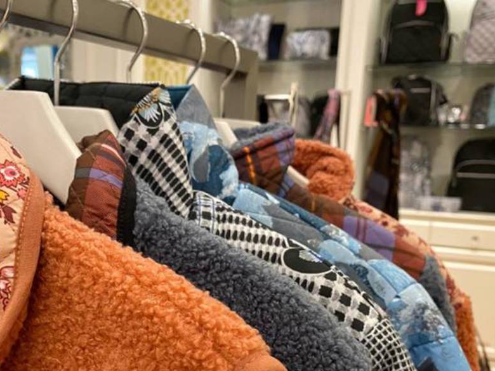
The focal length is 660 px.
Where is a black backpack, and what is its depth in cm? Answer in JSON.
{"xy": [485, 175], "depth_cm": 324.4}
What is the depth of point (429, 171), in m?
3.465
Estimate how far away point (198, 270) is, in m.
0.841
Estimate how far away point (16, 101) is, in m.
0.964
